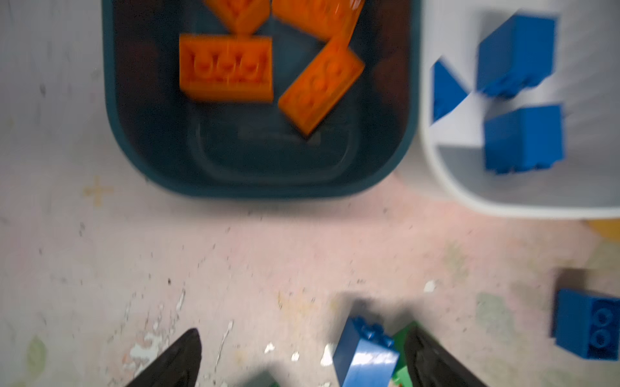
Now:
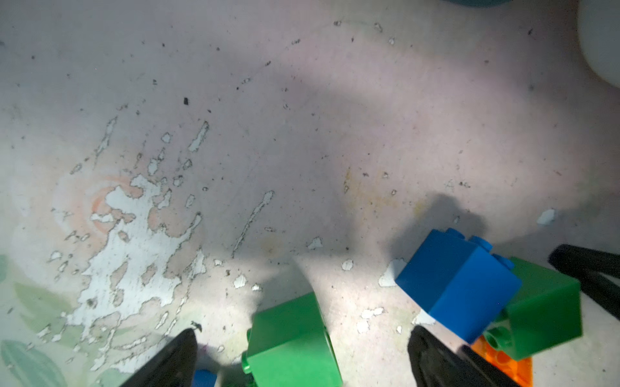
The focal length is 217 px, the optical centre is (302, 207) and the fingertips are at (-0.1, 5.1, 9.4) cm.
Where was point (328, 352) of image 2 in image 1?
out of view
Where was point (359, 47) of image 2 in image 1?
[266, 221]
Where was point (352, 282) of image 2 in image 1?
[301, 368]
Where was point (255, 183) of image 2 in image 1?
[220, 318]
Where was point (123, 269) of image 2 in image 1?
out of view
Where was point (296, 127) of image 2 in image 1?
[239, 277]
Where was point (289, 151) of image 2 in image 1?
[237, 292]
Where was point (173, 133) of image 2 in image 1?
[165, 302]
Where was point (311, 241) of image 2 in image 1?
[266, 346]
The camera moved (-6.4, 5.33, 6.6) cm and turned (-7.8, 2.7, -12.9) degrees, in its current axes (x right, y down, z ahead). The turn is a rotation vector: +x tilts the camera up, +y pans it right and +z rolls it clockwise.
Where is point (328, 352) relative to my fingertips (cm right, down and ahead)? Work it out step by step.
In image 1: out of view, so can't triangulate
Estimated depth ≈ 10.2 cm
Right of the camera ≈ 1.2 cm
Down from the camera ≈ 6.3 cm
From the fingertips = (right, down, depth) − fingertips = (1.2, 6.3, 10.2) − (-0.1, 5.1, 9.4) = (1.3, 1.2, 0.8) cm
Between the fingers? maybe
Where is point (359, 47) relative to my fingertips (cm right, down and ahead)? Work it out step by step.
In image 1: (266, 221)
Lens distortion: small, but non-square pixels can throw off triangulation
Estimated depth ≈ 10.7 cm
Right of the camera ≈ 2.8 cm
Down from the camera ≈ -7.4 cm
From the fingertips = (right, down, depth) − fingertips = (2.8, -7.4, 10.7) − (-0.1, 5.1, 9.4) = (2.9, -12.5, 1.3) cm
Between the fingers? no
